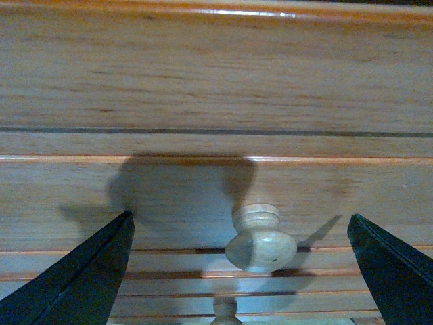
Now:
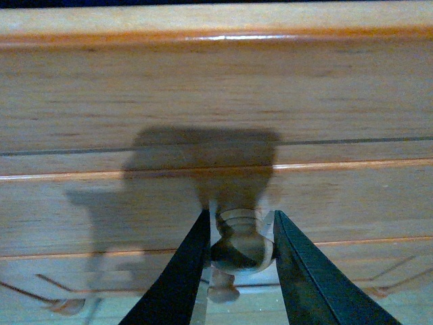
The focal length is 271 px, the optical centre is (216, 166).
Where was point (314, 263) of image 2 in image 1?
on the gripper
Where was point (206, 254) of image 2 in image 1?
on the gripper
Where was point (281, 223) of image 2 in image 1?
on the gripper
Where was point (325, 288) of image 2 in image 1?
on the gripper
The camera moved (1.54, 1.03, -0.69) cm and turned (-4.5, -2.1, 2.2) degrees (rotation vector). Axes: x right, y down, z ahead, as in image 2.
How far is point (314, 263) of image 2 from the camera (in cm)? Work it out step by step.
Same point in image 1: it moves with the camera, so can't triangulate
Estimated depth ≈ 7.1 cm
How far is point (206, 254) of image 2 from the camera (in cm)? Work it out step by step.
Same point in image 1: it moves with the camera, so can't triangulate
Estimated depth ≈ 7.7 cm
